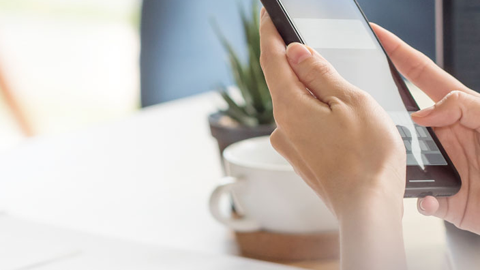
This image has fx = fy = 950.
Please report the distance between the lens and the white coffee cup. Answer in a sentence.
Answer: The z-distance from the camera to the white coffee cup is 0.714 meters.
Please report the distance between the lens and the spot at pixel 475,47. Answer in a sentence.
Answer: The z-distance from the camera to the spot at pixel 475,47 is 0.850 meters.
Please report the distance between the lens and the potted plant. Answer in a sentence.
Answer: The z-distance from the camera to the potted plant is 0.881 meters.
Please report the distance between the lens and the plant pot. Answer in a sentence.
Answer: The z-distance from the camera to the plant pot is 0.838 meters.
